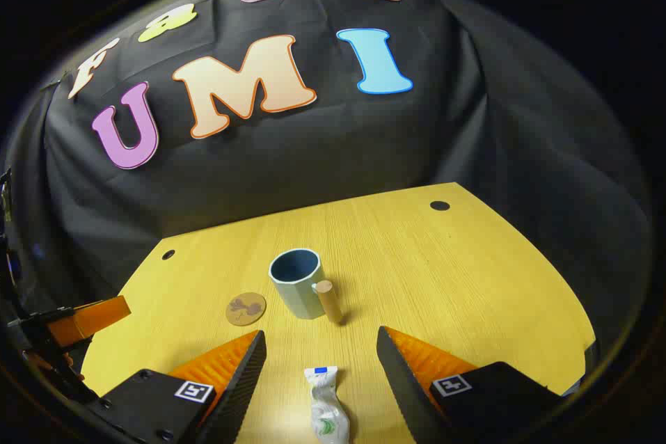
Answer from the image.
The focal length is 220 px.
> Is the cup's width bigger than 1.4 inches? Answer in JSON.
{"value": true}
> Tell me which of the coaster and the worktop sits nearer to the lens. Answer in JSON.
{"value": "worktop"}
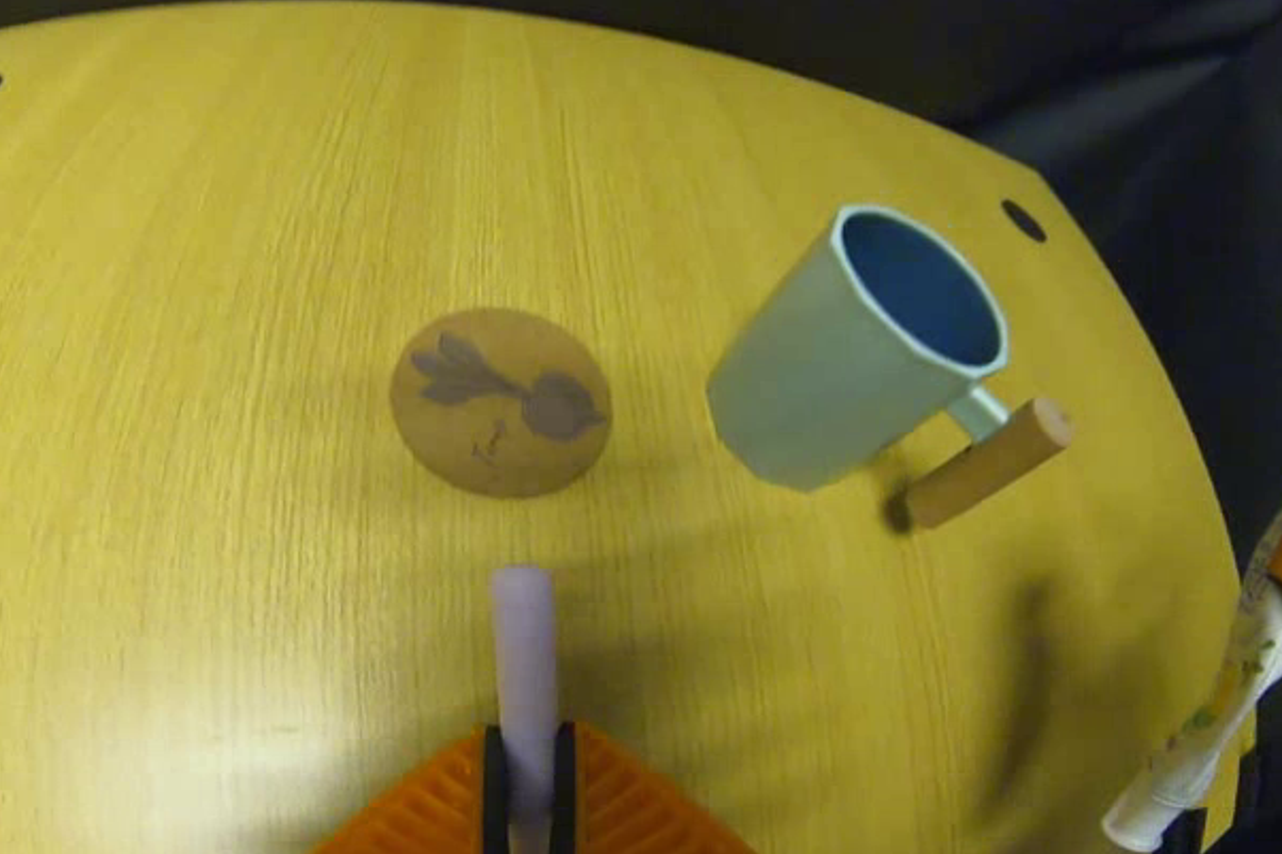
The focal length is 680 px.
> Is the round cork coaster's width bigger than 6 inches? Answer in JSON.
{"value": false}
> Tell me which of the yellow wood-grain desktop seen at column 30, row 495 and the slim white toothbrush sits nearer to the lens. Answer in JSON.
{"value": "slim white toothbrush"}
